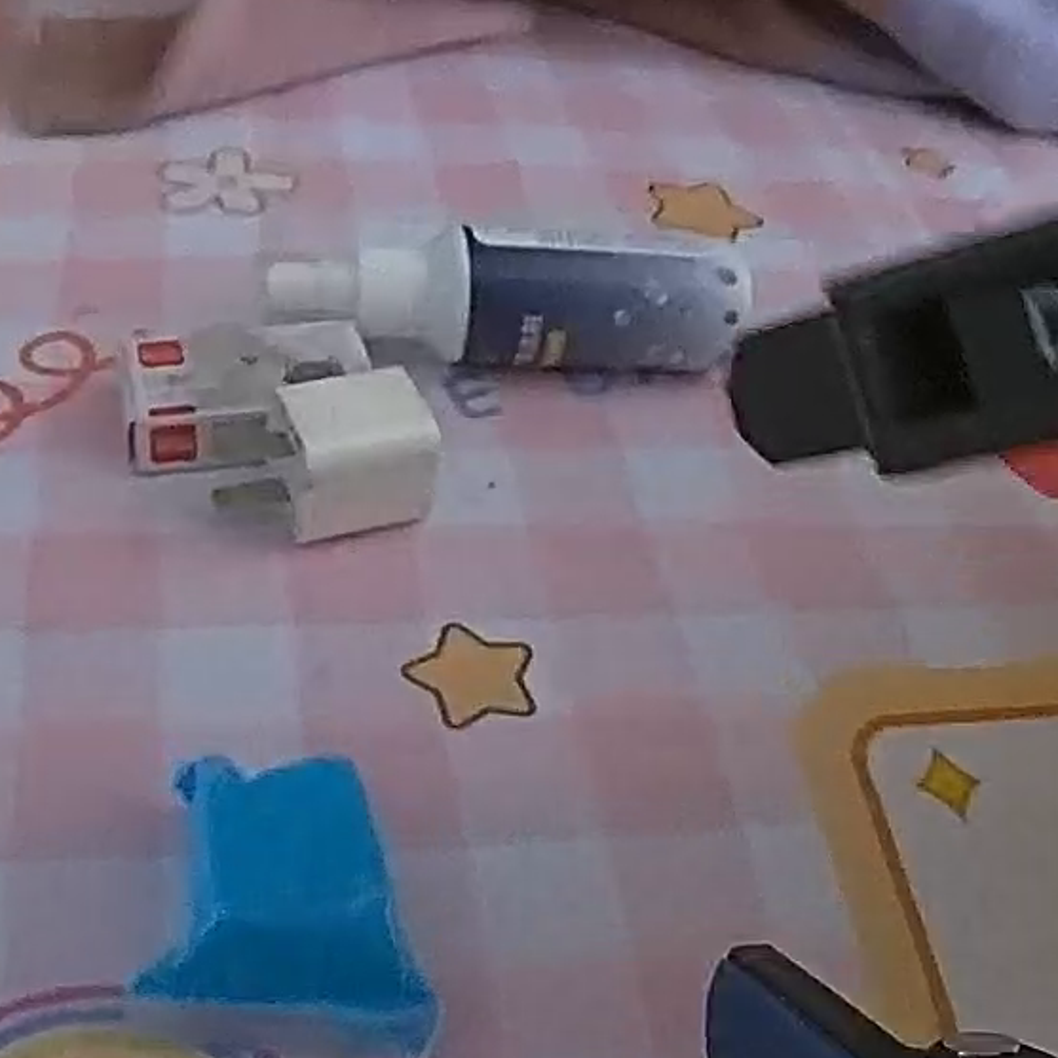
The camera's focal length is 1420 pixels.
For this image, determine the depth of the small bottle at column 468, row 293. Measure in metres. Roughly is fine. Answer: 0.32
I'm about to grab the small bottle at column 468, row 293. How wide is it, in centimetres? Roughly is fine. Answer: 3
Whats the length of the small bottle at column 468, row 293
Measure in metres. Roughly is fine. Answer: 0.11
